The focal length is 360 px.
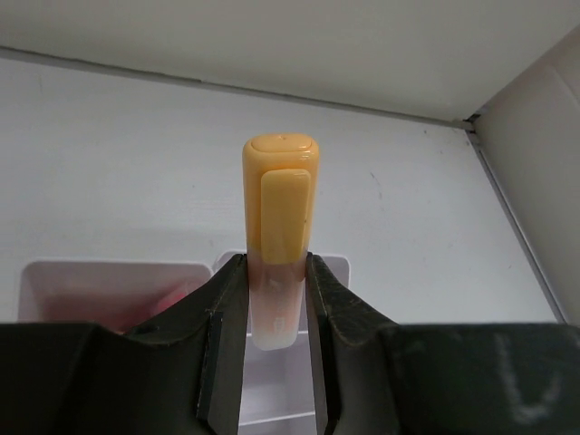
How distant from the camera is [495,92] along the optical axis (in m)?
0.611

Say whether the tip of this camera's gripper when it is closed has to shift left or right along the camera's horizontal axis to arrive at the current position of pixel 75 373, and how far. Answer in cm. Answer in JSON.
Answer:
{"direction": "left", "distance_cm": 1.6}

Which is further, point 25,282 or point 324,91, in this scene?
point 324,91

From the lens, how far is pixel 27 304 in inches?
6.94

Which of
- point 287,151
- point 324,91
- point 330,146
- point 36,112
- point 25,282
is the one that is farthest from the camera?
point 324,91

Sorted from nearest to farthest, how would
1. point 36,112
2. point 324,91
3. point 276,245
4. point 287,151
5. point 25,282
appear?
point 287,151, point 276,245, point 25,282, point 36,112, point 324,91

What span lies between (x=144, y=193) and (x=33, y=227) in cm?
9.6

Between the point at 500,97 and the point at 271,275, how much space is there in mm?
702

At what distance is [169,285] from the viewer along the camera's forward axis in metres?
0.221

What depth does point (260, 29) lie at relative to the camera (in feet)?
1.343

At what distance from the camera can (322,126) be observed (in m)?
0.499

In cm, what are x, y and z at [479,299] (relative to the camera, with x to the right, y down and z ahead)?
(25.3, 10.4, 47.6)

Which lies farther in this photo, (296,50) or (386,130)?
(386,130)

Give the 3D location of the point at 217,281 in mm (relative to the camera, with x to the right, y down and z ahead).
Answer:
(-23, 18, 110)

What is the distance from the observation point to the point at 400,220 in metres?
0.479

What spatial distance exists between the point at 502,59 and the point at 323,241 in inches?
16.20

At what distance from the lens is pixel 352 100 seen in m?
0.553

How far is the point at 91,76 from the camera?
381mm

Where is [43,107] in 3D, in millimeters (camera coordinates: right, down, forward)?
(-245, -113, 345)

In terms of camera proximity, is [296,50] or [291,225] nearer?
[291,225]

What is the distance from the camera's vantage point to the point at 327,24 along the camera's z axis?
422mm

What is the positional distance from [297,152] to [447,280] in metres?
0.430

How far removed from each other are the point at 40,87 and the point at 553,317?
72.2 centimetres

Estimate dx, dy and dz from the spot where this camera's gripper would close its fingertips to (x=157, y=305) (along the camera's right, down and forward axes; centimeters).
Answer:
(-8.5, 3.9, 8.6)

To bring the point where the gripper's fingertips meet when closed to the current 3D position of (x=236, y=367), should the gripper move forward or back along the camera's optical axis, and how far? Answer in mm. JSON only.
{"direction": "back", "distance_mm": 44}

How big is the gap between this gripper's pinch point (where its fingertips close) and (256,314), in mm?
26

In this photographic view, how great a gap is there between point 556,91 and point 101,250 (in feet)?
2.286
